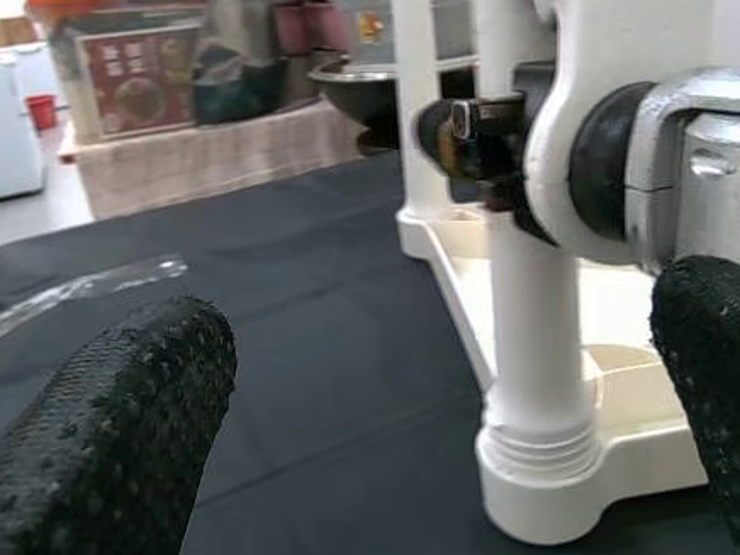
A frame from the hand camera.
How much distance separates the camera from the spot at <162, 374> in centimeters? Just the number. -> 8.1
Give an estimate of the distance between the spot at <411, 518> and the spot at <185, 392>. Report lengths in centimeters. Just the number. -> 26.0
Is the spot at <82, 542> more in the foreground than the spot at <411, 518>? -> Yes
